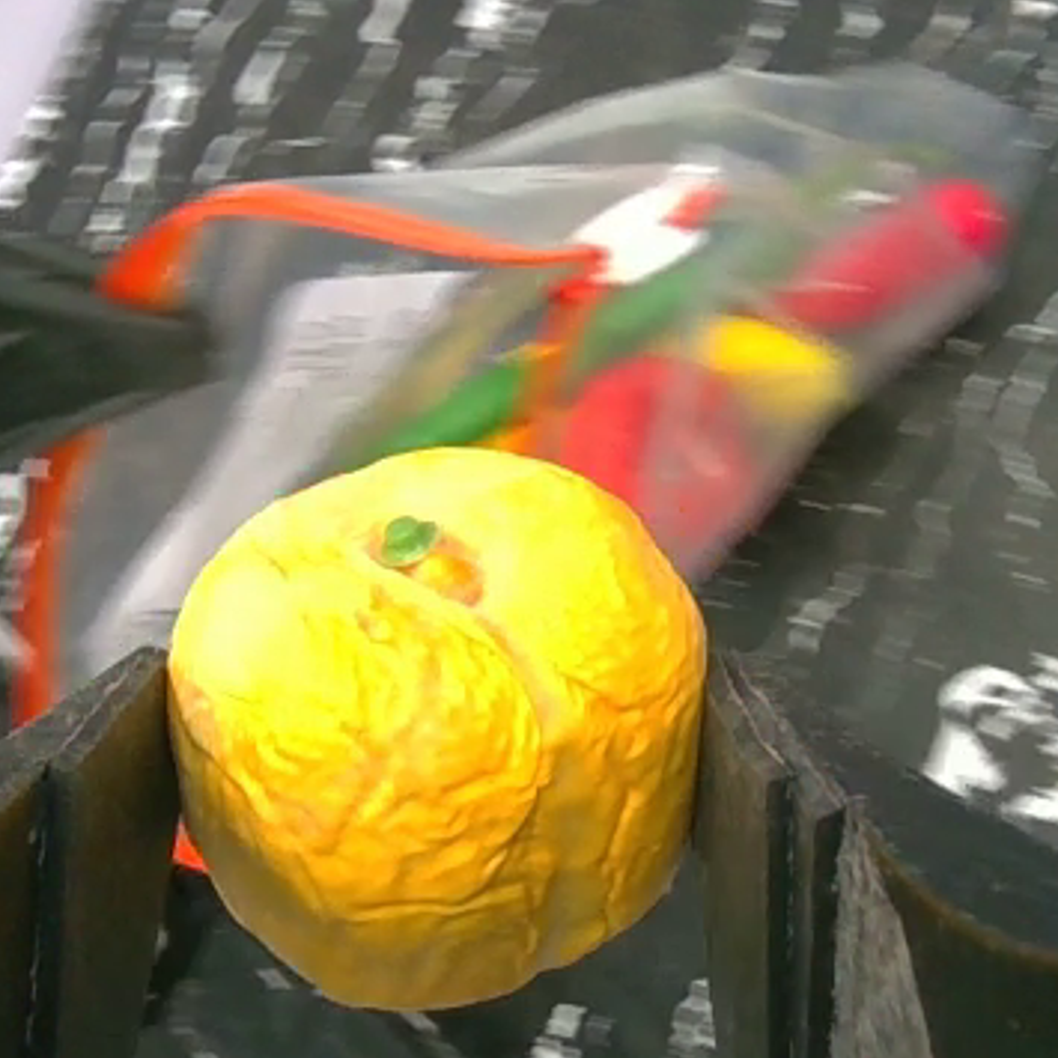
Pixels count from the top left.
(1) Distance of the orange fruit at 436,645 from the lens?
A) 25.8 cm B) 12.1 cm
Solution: B)
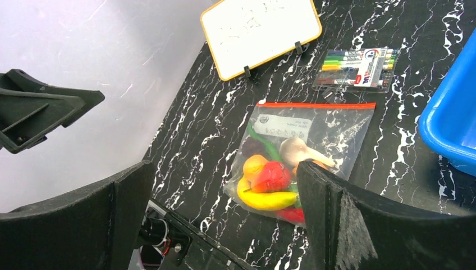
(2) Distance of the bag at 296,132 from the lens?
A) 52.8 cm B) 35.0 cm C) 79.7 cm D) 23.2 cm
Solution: A)
